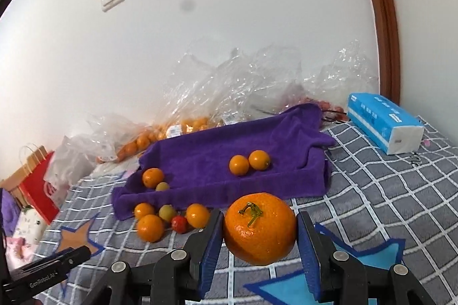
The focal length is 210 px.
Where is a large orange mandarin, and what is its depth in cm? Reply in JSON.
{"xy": [260, 228], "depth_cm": 9.7}
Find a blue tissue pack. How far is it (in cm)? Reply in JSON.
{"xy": [383, 122], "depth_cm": 28.8}
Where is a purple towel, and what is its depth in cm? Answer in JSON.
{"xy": [206, 166], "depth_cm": 37.5}
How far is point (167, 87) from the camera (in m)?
0.48
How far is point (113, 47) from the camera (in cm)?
44.1
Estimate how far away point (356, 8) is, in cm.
43.2
